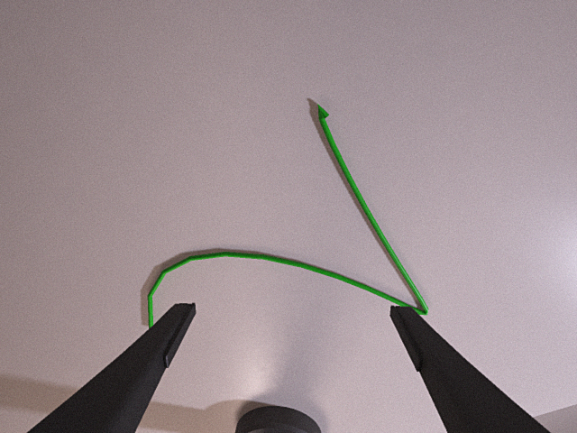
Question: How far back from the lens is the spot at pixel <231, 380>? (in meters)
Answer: 0.310 m

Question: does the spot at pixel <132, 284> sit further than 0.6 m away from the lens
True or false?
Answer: false

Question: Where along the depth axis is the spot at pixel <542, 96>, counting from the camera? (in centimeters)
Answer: 19.0 cm

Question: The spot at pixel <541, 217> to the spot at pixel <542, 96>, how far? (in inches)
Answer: 3.2 in

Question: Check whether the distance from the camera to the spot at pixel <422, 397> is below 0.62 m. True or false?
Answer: true

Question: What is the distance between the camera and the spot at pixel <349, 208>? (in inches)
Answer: 9.0 in

